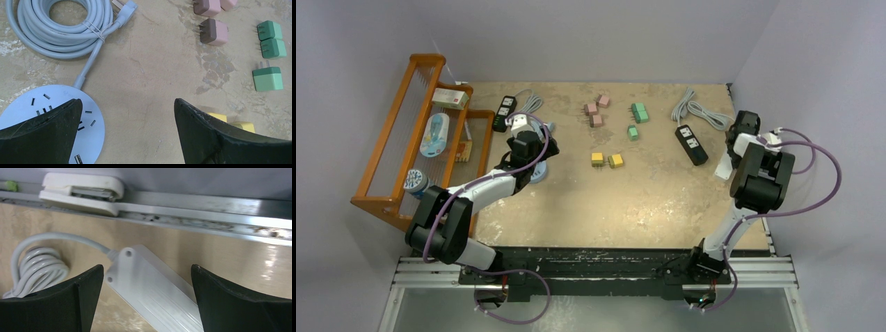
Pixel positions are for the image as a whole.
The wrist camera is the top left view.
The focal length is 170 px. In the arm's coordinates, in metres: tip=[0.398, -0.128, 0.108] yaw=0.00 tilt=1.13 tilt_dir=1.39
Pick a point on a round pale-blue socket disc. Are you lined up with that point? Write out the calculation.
Round pale-blue socket disc: at (89, 124)
Going straight down, the gripper lands at: (105, 108)
Offset right in the picture ~ -0.023 m
Offset up in the picture ~ -0.020 m
Picture right, in the arm's axes = (cos(yaw), sin(yaw)) = (cos(0.00), sin(0.00)) = (1.000, 0.000)
Picture up, in the arm's axes = (-sin(yaw), cos(yaw)) = (0.000, 1.000)
Move = offset right * picture right + offset up * picture up = -0.023 * (1.000, 0.000) + (-0.020) * (0.000, 1.000) = (-0.023, -0.020) m
Target = tip + move = (0.398, -0.128) + (-0.023, -0.020) = (0.375, -0.148) m
Distance to move = sqrt((-0.023)**2 + (-0.020)**2) = 0.030 m
Lined up (within 0.02 m)? 0.030 >= 0.02, so no
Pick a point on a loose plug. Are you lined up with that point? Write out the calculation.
Loose plug: at (125, 8)
Going straight down, the gripper lands at: (105, 108)
Offset right in the picture ~ 0.012 m
Offset up in the picture ~ 0.135 m
Picture right, in the arm's axes = (cos(yaw), sin(yaw)) = (cos(0.00), sin(0.00)) = (1.000, 0.000)
Picture up, in the arm's axes = (-sin(yaw), cos(yaw)) = (0.000, 1.000)
Move = offset right * picture right + offset up * picture up = 0.012 * (1.000, 0.000) + 0.135 * (0.000, 1.000) = (0.012, 0.135) m
Target = tip + move = (0.398, -0.128) + (0.012, 0.135) = (0.410, 0.007) m
Distance to move = sqrt(0.012**2 + 0.135**2) = 0.136 m
Lined up (within 0.02 m)? 0.136 >= 0.02, so no
